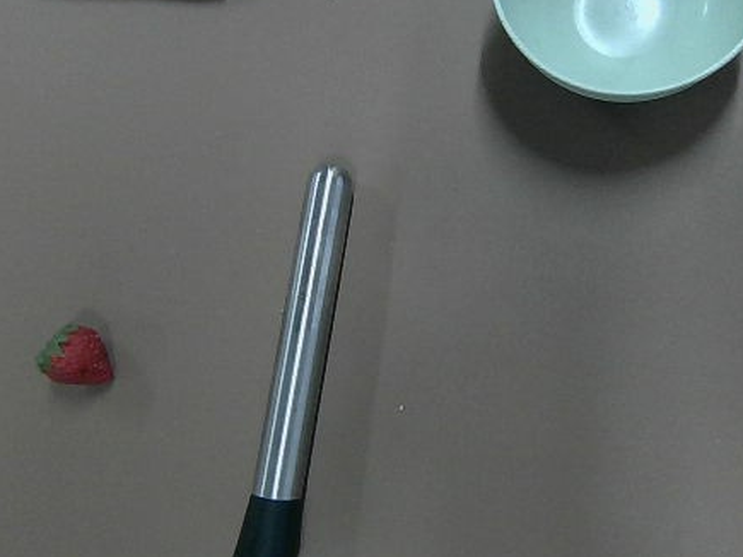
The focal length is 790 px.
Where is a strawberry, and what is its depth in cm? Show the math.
Pixel: (76, 356)
Endpoints: (74, 325), (74, 383)
Apparent size = 383 − 325 = 58 px
Actual size ≈ 3.0 cm
Distance = focal length × actual size / apparent size = 790 × 3.0 / 58 = 40.9 cm
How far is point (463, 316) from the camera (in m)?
0.412
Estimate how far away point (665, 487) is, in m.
0.385
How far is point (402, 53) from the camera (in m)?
0.439
